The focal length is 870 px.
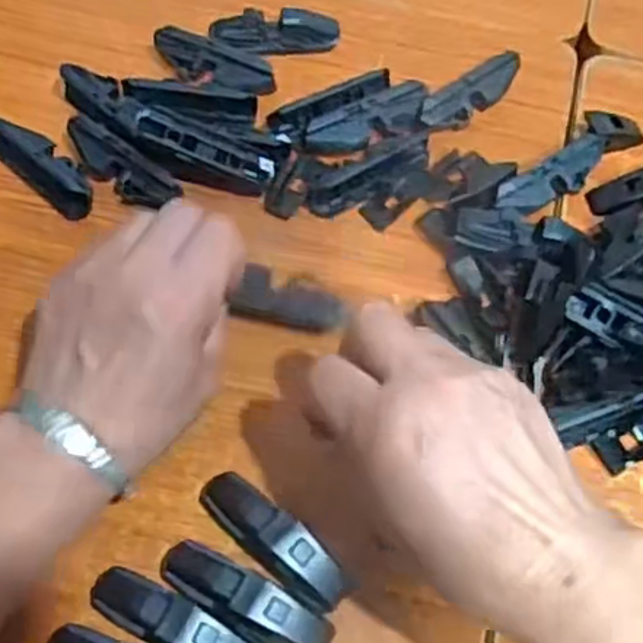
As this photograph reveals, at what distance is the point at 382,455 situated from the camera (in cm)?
29.4

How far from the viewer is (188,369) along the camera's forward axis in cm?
35.5

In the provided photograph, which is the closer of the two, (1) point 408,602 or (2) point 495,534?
(2) point 495,534

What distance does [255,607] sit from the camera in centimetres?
33.9

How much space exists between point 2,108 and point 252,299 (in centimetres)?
18.9

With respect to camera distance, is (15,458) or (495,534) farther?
(15,458)

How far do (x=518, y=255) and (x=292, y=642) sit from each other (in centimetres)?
21.8

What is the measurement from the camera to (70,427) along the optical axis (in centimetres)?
33.5

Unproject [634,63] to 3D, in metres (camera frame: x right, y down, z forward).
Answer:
(0.185, -0.152, 0.523)

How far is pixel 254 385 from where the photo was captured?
1.341 ft

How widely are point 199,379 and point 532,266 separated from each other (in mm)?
177

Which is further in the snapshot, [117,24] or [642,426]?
[117,24]

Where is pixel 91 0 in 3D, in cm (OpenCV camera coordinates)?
(-14.0, -19.4, 53.0)

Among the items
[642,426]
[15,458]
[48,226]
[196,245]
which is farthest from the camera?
[48,226]

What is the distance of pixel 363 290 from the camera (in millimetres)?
436

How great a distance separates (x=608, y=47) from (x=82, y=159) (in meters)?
0.318

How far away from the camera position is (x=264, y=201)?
0.460 metres

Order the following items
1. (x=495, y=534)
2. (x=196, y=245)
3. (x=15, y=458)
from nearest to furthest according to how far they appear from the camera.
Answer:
1. (x=495, y=534)
2. (x=15, y=458)
3. (x=196, y=245)

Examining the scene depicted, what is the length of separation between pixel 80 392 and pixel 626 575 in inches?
8.28

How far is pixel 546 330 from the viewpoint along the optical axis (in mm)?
403

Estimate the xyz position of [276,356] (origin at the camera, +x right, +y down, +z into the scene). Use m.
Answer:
(-0.022, 0.017, 0.414)

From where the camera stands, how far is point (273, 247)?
44.1 cm

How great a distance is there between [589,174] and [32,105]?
1.014 feet
